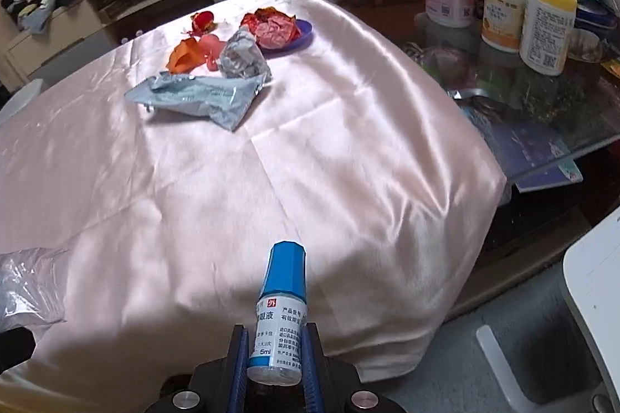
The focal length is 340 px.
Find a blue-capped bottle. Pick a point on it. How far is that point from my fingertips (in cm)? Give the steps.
Where the fingertips would meet: at (273, 347), depth ~ 12.9 cm
Blue-capped bottle: at (282, 309), depth ~ 12.2 cm
Ahead = object depth - fingertip depth = 12.2 - 12.9 = -0.7 cm
Right of the fingertips ~ 0.3 cm
Down from the fingertips ~ -1.6 cm
Distance = sqrt(ahead**2 + right**2 + down**2) = sqrt((-0.7)**2 + 0.3**2 + (-1.6)**2) = 1.8 cm
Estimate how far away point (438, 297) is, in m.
0.231
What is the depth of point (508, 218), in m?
0.340
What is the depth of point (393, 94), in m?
0.222
